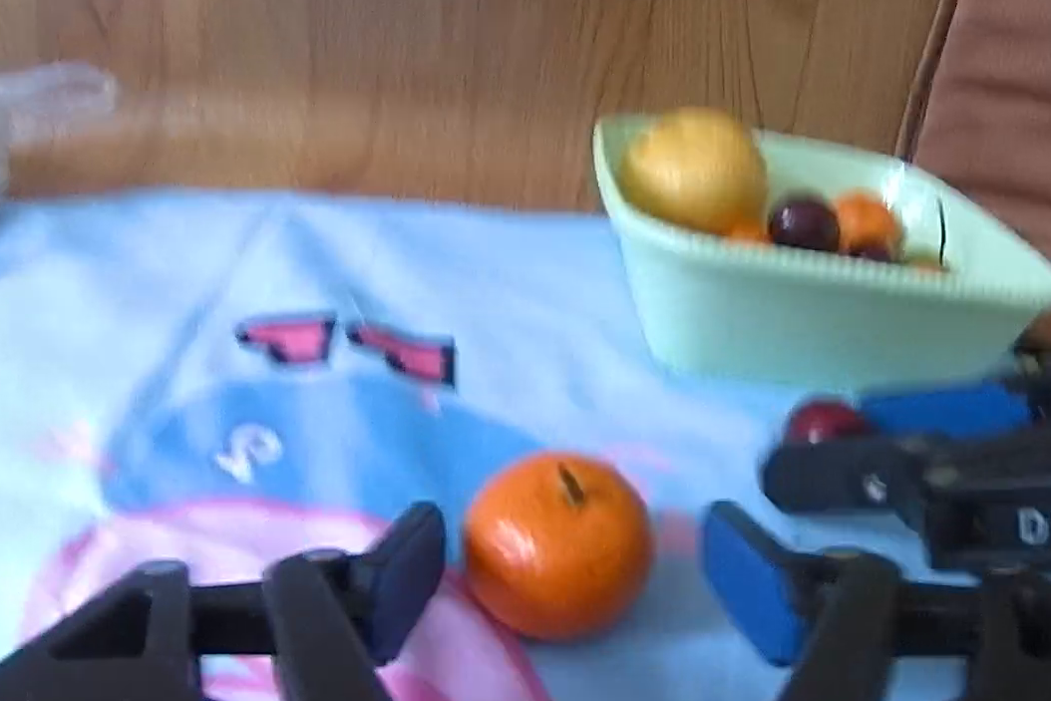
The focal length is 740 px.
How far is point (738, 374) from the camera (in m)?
0.247
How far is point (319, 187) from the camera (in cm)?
36.2
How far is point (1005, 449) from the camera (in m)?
0.129
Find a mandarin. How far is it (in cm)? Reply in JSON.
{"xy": [556, 541], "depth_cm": 14.4}
